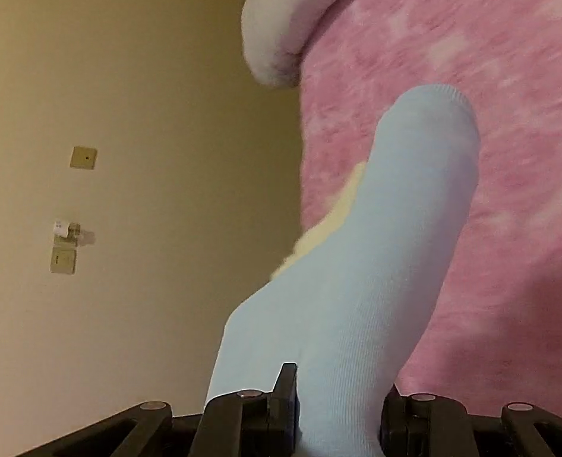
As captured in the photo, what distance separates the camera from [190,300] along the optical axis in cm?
155.8

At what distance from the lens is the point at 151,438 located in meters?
0.076

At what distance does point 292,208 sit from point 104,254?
2.595ft

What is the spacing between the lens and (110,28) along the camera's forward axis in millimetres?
1790

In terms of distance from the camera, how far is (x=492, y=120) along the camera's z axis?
0.428m

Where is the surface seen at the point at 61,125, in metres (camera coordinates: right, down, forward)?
(-0.873, -0.422, 1.569)

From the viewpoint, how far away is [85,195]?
5.026ft

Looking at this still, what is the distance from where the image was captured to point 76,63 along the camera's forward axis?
1670mm

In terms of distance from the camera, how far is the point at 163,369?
4.711 ft

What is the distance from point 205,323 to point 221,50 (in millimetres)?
1283

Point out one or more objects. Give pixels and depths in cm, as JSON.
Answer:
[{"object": "wall", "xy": [69, 141], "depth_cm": 156.6}]

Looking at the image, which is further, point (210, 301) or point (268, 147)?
point (268, 147)

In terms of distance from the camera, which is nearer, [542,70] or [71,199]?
[542,70]

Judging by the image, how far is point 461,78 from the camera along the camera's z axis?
1.579 feet

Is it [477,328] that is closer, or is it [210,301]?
[477,328]

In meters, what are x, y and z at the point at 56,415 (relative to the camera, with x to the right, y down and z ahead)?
(-0.768, 0.591, 1.241)

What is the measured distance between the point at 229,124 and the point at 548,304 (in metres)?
1.696

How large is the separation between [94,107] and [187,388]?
1.153m
